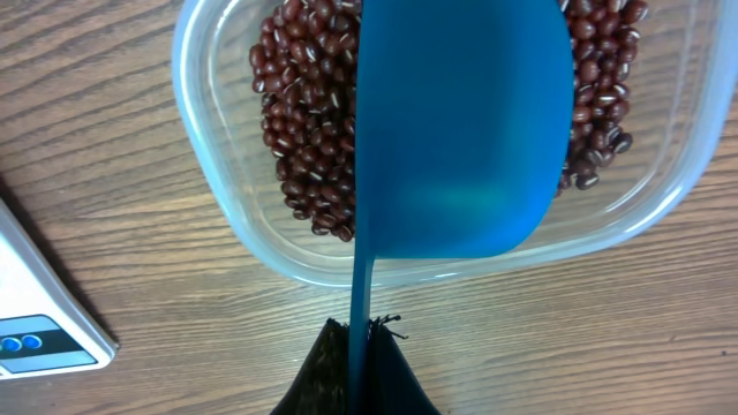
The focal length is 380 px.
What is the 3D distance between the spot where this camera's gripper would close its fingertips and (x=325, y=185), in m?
0.060

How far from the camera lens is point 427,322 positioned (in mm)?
253

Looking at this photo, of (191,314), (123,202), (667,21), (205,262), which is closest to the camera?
(667,21)

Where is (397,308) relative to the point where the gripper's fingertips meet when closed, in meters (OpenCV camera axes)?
(0.021, 0.033, 0.152)

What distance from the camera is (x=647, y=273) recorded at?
0.231 meters

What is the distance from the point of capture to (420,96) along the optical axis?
109 mm

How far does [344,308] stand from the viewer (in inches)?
9.69

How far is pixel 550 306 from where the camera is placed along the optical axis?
245 mm

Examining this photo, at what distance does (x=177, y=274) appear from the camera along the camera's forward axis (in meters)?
0.234

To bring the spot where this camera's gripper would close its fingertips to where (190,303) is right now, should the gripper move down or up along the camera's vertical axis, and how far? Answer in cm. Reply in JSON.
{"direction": "down", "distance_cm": 3.0}

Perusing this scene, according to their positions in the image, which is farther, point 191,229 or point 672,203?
point 191,229

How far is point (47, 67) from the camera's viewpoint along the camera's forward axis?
0.572 ft

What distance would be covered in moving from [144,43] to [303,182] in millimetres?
108

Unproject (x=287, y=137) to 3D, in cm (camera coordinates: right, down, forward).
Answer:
(-2.7, -2.4, 13.0)

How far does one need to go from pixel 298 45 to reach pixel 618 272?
0.757 ft

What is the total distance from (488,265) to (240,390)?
213mm

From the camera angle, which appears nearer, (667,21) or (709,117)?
(709,117)

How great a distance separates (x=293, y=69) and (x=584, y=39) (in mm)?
99

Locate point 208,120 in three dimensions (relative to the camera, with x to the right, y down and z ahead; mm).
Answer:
(-48, -26, 114)

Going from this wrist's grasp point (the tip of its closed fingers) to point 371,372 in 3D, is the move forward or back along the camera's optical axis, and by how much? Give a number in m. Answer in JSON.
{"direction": "back", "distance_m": 0.023}

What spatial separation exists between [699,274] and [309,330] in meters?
0.252

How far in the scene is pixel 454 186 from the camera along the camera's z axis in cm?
11.2

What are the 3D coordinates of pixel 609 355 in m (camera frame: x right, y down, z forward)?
(0.176, 0.108, 0.268)

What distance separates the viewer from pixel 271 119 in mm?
130

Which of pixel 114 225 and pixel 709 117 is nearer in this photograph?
pixel 709 117

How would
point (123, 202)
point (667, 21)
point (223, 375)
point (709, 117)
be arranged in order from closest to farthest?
point (709, 117), point (667, 21), point (123, 202), point (223, 375)

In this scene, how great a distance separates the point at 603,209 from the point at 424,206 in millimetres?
151
